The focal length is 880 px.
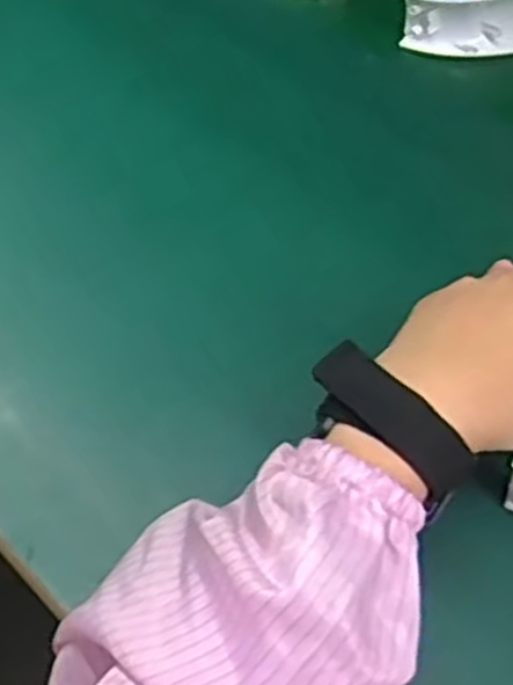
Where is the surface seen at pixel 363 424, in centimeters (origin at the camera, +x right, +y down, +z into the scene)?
(4.0, 3.1, 35.8)

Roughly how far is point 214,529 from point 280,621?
0.158ft

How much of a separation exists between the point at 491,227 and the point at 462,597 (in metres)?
0.207

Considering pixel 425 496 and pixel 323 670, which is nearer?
pixel 323 670

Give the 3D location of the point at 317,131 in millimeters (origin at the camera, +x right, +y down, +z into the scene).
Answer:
(39, -136, 559)

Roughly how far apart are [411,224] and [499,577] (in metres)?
0.200

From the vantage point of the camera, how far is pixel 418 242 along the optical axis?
518mm

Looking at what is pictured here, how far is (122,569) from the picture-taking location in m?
0.370

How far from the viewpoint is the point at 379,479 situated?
347 mm

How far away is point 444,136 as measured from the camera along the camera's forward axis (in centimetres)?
55.4

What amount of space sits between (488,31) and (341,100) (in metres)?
0.126

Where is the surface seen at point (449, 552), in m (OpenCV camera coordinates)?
(0.085, 0.092, 0.423)

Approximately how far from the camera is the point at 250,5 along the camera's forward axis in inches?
24.87

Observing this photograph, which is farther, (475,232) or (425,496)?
(475,232)

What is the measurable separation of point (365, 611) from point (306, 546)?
31mm

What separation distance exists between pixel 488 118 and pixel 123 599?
1.230 ft

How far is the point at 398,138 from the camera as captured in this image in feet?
1.796

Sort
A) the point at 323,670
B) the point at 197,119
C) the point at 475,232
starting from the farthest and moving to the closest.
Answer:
1. the point at 197,119
2. the point at 475,232
3. the point at 323,670

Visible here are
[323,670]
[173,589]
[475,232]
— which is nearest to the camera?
[323,670]

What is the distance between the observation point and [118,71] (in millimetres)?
631

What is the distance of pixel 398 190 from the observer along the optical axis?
20.87 inches

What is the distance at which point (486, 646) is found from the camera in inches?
15.94

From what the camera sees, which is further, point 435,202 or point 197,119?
point 197,119
